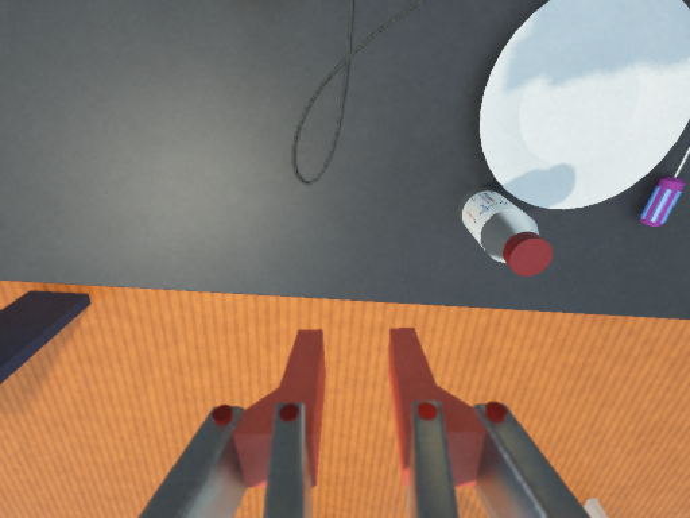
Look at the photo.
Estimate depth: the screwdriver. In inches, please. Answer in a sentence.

From the look of it, the screwdriver is 13.5 inches from the camera.

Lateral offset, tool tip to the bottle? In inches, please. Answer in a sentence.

Centering the tool tip on the bottle calls for a sideways translation of 4.5 inches to the right.

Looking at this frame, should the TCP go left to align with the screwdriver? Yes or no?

No

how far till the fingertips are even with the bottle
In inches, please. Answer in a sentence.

The remaining forward travel before the fingers are even with the bottle is 6.6 inches.

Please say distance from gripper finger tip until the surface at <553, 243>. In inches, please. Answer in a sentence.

Measured from the fingertips, the surface at <553, 243> is 13.4 inches away.

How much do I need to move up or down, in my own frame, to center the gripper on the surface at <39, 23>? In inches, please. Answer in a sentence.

The TCP, moving up or down in the tool frame to center on the surface at <39, 23>, needs to go 4.5 inches up.

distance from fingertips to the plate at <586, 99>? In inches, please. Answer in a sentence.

The distance from the fingertips to the plate is 13.0 inches.

